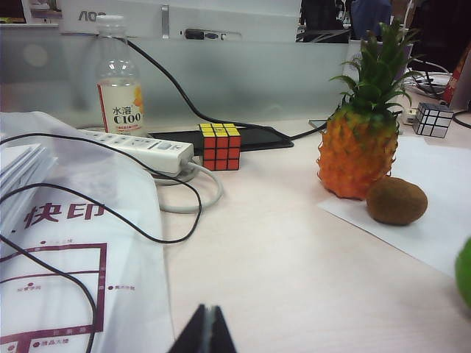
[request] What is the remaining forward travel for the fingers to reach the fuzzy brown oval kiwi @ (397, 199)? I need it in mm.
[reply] Looks like 271mm.
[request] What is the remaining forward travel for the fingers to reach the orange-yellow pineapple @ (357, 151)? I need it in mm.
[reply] Looks like 325mm.
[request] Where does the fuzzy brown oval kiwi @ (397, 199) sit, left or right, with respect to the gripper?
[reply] Right, as far as I can tell.
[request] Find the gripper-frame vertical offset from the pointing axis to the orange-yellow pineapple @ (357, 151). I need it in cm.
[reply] Move the gripper 9.8cm down.
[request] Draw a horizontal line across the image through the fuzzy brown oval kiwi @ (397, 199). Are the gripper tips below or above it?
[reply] In the image, the gripper tips are below the fuzzy brown oval kiwi @ (397, 199).
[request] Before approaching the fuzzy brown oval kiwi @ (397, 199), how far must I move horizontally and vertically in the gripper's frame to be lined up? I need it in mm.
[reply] Shift 191mm right and 136mm down.
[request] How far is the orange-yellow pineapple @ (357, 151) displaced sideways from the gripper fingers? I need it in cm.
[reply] Around 15.3cm right.
